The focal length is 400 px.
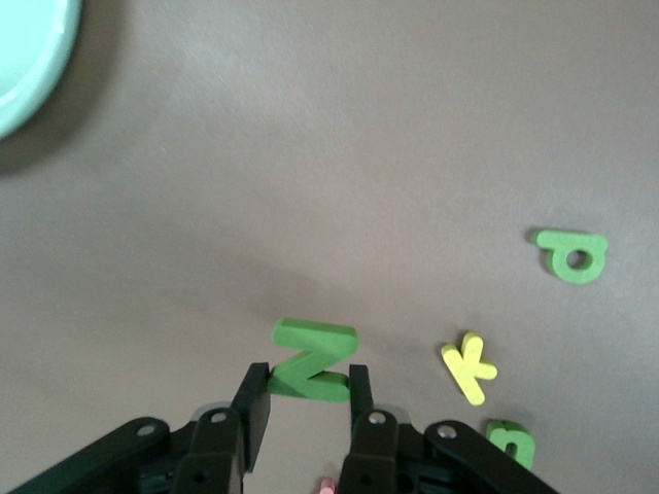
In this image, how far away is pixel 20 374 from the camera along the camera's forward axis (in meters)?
0.249

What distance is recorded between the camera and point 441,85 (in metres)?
0.193

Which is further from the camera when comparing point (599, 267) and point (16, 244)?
point (16, 244)

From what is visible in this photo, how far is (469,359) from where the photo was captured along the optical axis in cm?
20.1

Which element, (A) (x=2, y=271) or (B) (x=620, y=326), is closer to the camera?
(B) (x=620, y=326)

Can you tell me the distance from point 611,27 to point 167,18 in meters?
0.215

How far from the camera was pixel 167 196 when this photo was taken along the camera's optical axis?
0.220 m

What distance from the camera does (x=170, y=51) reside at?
8.21 inches

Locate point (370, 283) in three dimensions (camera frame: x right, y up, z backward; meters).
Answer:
(0.020, -0.017, -0.212)

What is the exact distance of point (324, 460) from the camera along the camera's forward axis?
0.753 ft

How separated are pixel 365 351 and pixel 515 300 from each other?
0.271 feet

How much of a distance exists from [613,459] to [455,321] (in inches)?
4.31

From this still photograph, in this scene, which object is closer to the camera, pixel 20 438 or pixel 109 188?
pixel 109 188

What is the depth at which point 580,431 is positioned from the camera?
0.681 ft

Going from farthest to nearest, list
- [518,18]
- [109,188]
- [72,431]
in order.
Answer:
[72,431]
[109,188]
[518,18]

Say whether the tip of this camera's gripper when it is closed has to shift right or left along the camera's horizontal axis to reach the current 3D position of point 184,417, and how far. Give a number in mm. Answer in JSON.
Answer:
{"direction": "left", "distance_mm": 78}

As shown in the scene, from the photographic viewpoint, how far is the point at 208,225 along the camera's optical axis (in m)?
0.219

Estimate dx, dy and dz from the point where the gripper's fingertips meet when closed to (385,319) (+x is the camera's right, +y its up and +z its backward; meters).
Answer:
(0.038, 0.026, -0.049)

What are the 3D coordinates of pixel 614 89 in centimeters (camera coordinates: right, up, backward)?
(13.0, 7.5, -18.3)

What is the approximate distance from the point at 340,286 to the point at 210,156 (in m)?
0.098

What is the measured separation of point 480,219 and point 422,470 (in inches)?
5.12

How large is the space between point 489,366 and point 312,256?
107mm

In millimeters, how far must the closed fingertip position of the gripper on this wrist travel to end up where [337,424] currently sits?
72

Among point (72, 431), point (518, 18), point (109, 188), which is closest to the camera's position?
point (518, 18)

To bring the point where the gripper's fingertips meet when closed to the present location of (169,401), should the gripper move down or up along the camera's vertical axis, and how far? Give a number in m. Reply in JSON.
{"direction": "down", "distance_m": 0.028}

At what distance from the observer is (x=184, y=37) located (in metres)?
0.207

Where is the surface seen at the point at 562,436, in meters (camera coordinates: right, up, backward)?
(0.122, -0.098, -0.209)
